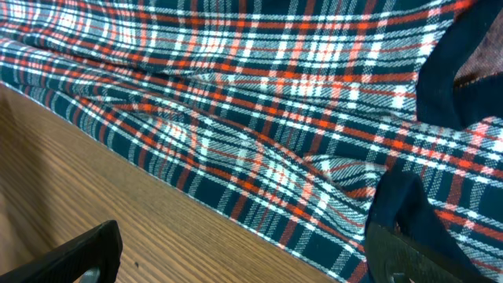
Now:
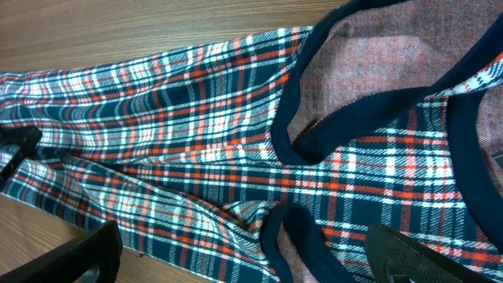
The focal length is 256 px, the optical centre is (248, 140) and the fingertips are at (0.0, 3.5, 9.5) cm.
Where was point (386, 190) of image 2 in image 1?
out of view
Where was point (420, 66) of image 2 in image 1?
out of view
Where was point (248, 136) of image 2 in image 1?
[377, 73]
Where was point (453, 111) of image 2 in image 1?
out of view
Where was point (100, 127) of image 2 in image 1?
[149, 21]
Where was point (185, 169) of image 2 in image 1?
[256, 99]
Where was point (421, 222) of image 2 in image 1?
out of view
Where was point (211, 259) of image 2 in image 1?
[275, 216]
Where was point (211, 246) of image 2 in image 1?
[278, 202]
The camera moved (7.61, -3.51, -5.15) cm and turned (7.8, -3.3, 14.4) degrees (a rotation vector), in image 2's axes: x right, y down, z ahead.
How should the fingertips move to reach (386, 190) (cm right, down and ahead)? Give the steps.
Same point in image 1: out of view, so can't triangulate
Depth by eye ≈ 17.7 cm
Right of the camera = (x − centre x) × depth / focal length = (386 − 248) × 17.7 / 256 = 9.5 cm
Down from the camera = (y − centre y) × depth / focal length = (190 − 140) × 17.7 / 256 = 3.5 cm
Offset = (right, down, depth) − fingertips = (9.5, 3.5, 17.7) − (0.0, 3.5, 9.5) = (9.5, 0.0, 8.2) cm
Between the fingers? no
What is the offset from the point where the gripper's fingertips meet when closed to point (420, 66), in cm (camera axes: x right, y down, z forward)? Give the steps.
Same point in image 1: out of view, so can't triangulate
Depth by eye ≈ 15.8 cm
Right of the camera ≈ 10.8 cm
Down from the camera ≈ -4.7 cm
Offset = (right, down, depth) − fingertips = (10.8, -4.7, 15.8) − (0.0, 3.5, 9.5) = (10.8, -8.2, 6.3) cm
Between the fingers? no
